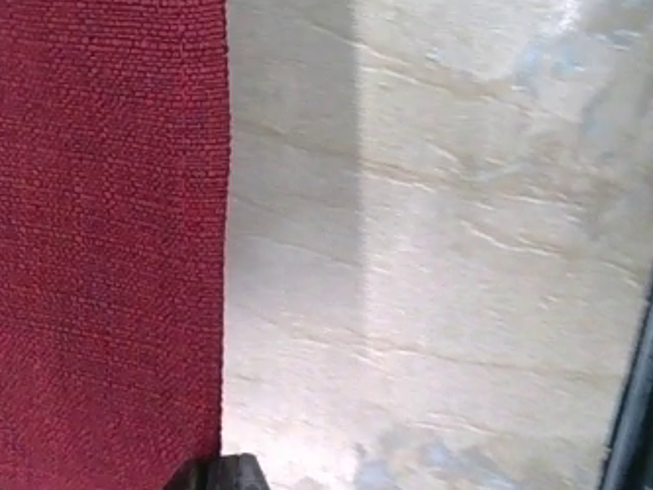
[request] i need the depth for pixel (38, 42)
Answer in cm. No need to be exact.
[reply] Approximately 17 cm.
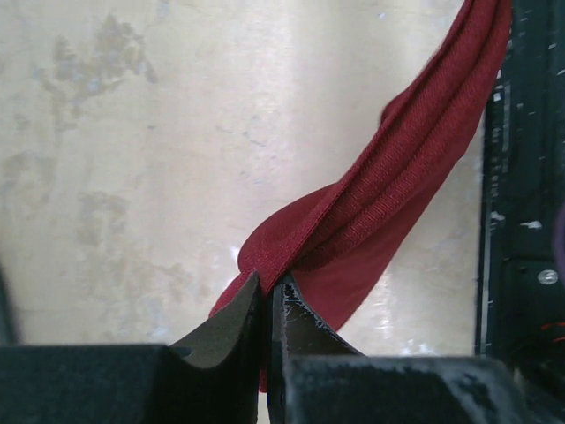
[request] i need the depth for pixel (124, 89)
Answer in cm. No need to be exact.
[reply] Approximately 48 cm.
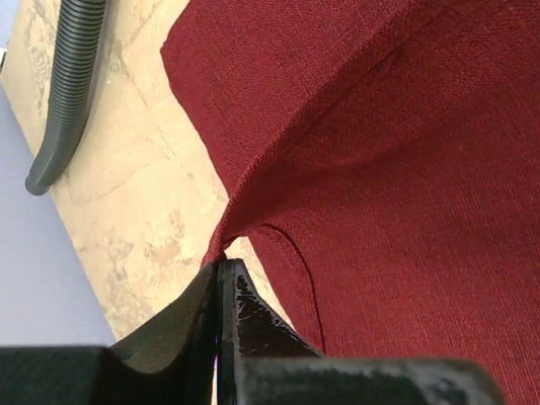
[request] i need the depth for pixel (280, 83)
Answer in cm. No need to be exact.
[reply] Approximately 19 cm.
